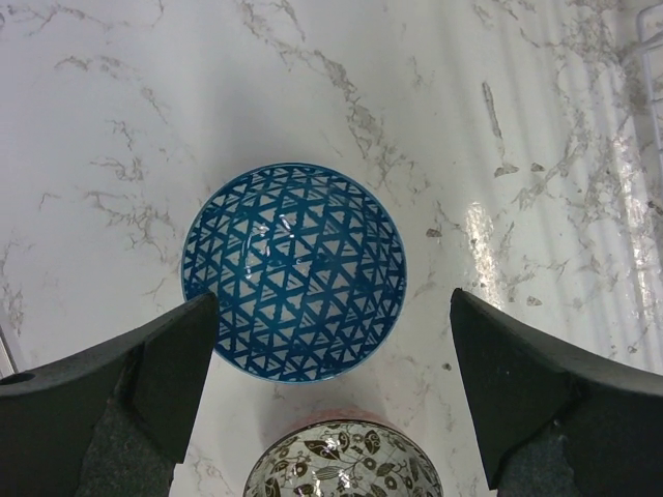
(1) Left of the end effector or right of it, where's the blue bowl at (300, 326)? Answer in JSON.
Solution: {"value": "left"}
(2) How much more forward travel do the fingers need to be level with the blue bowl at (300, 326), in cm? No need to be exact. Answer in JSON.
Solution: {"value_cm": 4}
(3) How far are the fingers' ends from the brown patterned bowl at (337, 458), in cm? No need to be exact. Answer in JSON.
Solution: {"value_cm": 12}
